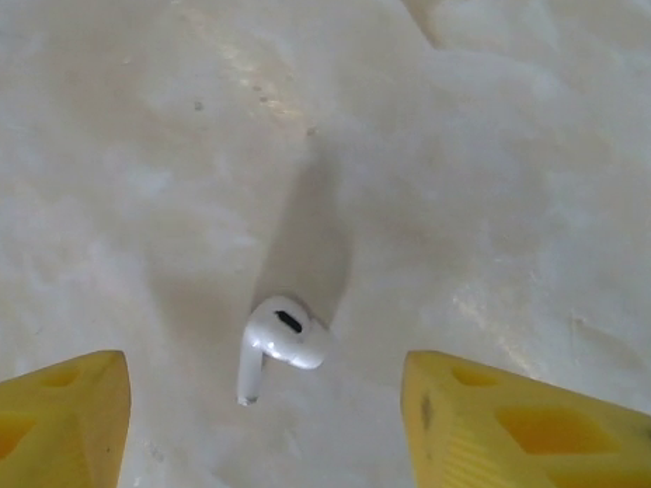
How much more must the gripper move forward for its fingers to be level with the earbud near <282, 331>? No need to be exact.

2in

